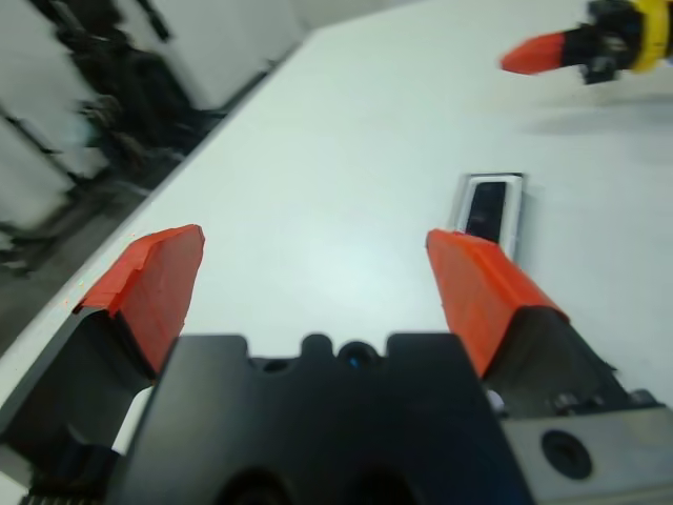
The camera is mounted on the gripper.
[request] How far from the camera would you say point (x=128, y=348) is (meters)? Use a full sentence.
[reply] Looking through the camera, point (x=128, y=348) is about 0.08m away.
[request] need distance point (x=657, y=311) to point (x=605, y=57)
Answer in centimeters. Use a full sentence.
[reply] The distance separating point (x=657, y=311) and point (x=605, y=57) is roughly 23cm.
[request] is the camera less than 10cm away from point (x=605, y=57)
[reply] no
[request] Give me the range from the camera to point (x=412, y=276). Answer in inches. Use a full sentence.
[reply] Relative to the camera, point (x=412, y=276) sits at a depth of 11in.
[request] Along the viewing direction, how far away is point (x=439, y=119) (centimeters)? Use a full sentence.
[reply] Point (x=439, y=119) is at a depth of 42cm.
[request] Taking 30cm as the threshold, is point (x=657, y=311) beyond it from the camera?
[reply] no
